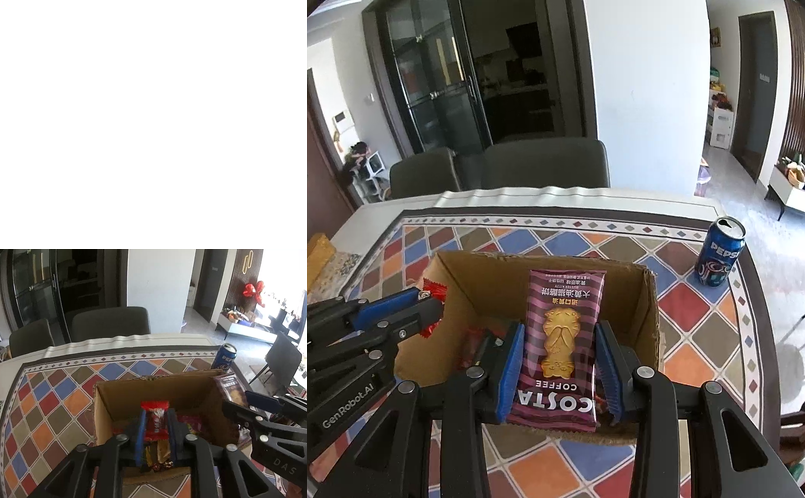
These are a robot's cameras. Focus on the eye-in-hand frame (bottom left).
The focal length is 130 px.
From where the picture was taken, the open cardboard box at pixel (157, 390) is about 9.0in away.
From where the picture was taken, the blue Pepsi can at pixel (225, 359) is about 14.8in away.
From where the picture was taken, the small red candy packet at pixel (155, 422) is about 4.5in away.
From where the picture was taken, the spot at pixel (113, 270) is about 37.3in away.
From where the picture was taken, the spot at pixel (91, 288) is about 90.0in away.
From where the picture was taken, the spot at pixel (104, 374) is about 15.8in away.
